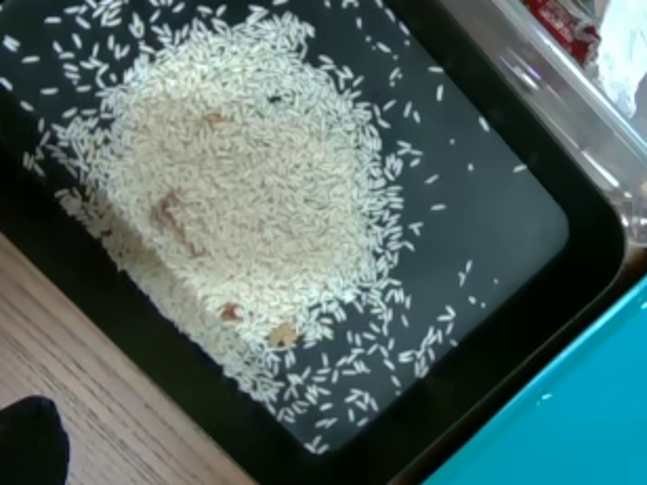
The point at (240, 190) is at a depth of 0.313m.
The actual distance between the point at (276, 217) and the point at (240, 190) is close to 0.020m.
Relative to the camera, the point at (610, 127) sits at a depth of 0.272m.
The depth of the point at (276, 217) is 0.315m.
From where the picture was taken, the point at (179, 315) is about 0.323m away.
The direct distance between the point at (179, 315) and the point at (19, 227) works out to 0.077m.
The distance from the point at (452, 465) to the point at (643, 108) is 0.192m.
